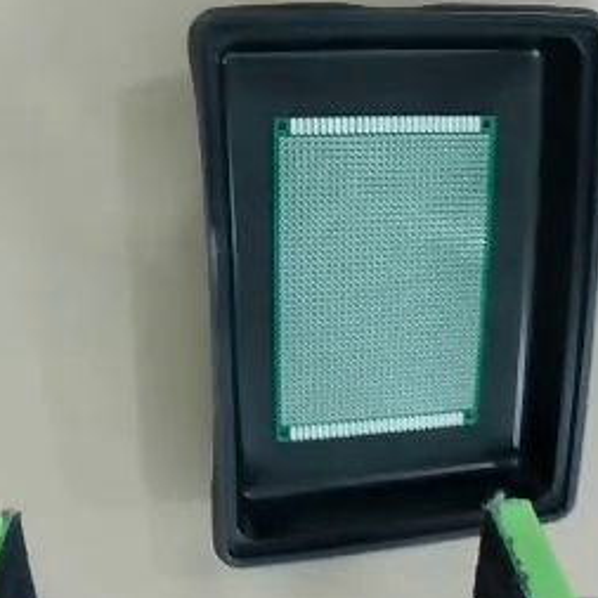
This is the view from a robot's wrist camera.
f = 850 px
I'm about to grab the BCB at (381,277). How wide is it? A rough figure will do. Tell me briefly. About 0.08 m across.
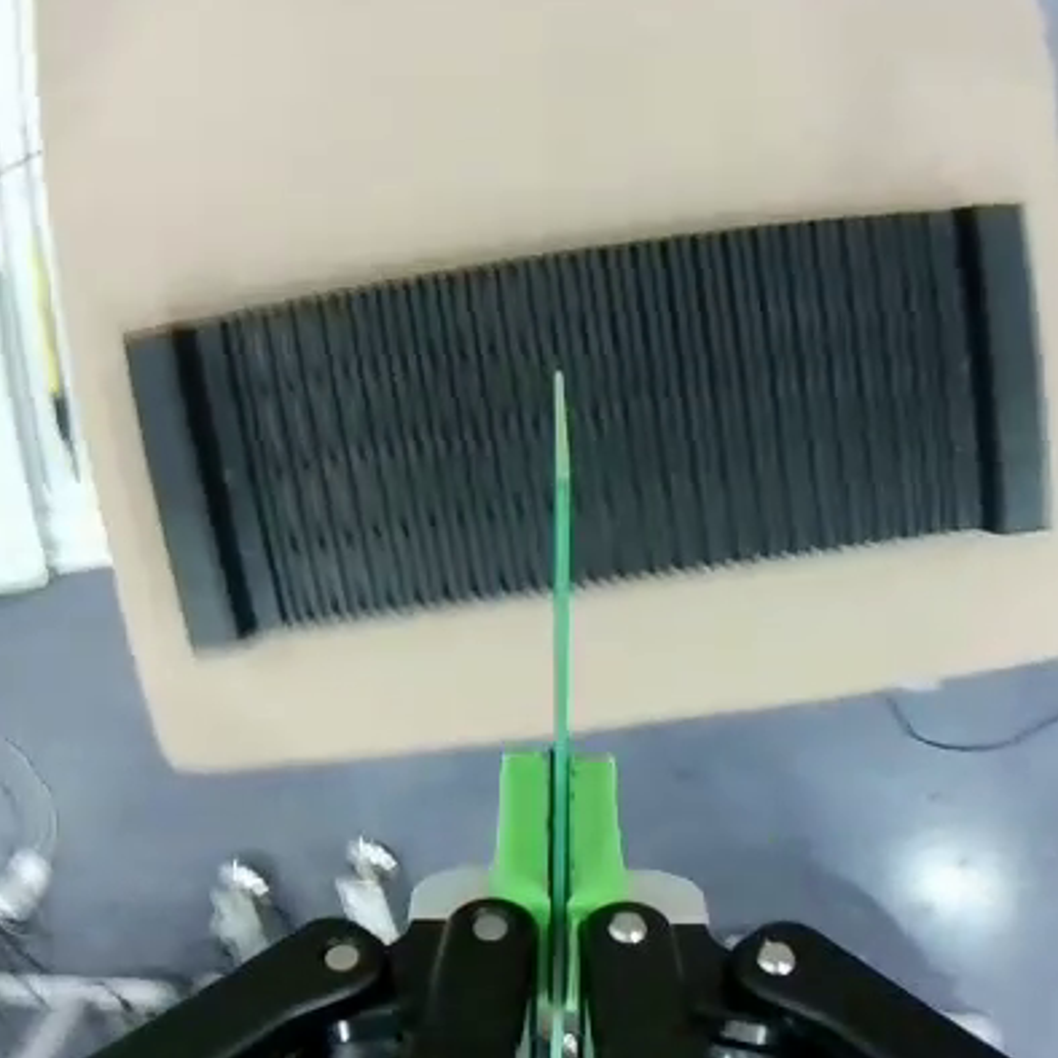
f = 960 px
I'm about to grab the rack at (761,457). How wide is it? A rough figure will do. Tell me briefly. About 0.18 m across.
